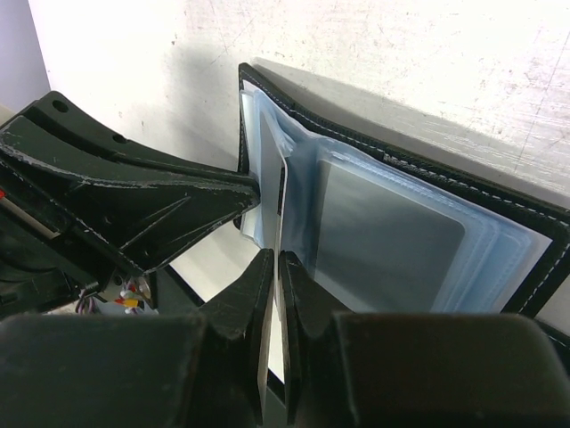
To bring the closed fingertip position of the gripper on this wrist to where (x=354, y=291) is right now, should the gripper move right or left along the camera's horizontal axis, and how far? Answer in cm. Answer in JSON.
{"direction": "right", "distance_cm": 3.7}

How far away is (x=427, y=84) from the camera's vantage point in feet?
0.38

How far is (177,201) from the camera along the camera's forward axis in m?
0.18

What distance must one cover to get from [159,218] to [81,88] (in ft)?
1.07

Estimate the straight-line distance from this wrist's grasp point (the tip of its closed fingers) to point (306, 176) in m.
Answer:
0.04

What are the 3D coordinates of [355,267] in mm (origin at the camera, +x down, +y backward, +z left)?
(25, -164, -34)

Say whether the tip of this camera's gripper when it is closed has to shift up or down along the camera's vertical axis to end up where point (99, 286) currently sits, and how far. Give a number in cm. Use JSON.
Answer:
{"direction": "down", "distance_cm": 2.1}

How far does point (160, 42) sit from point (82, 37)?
0.18 m

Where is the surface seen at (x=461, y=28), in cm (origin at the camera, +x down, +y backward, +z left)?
(-5.6, -10.5, -5.4)

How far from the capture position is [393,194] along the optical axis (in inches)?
5.33

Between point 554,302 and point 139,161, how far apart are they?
7.27 inches

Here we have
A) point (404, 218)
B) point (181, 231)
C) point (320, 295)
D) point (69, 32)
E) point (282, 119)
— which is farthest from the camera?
point (69, 32)

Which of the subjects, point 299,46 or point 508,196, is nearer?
point 508,196

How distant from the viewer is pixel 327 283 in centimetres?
18.4

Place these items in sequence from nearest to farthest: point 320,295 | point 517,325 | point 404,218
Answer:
1. point 517,325
2. point 320,295
3. point 404,218

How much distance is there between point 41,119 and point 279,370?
0.21 meters

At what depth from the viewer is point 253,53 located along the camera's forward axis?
0.577ft

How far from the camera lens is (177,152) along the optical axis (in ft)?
0.90

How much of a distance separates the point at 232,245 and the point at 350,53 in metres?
0.16

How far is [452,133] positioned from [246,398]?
0.331 feet

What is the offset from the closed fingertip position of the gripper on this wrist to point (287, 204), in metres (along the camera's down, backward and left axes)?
(-0.023, -0.018, -0.005)

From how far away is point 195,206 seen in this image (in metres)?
0.19

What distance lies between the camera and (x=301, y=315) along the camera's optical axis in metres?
0.08

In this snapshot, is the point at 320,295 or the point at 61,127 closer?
the point at 320,295

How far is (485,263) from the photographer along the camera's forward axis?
117 mm

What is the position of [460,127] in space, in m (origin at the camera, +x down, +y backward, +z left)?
(-0.028, -0.113, -0.057)

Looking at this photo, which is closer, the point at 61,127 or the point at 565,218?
the point at 565,218
